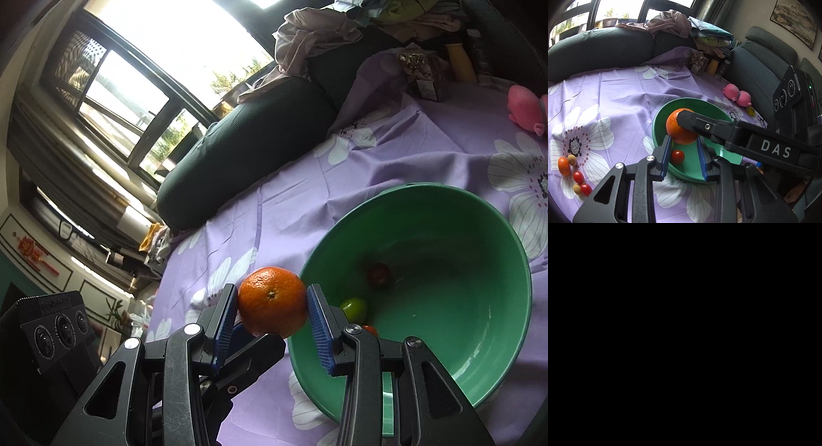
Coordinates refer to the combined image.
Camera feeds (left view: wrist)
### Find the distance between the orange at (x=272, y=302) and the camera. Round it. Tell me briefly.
0.11 m or so.

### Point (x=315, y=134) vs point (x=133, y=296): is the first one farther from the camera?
no

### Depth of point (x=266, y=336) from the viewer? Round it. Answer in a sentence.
It's about 0.10 m away.

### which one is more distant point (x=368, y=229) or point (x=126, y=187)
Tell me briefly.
Farther: point (x=126, y=187)

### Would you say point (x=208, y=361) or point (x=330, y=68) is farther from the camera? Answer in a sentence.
My answer is point (x=330, y=68).

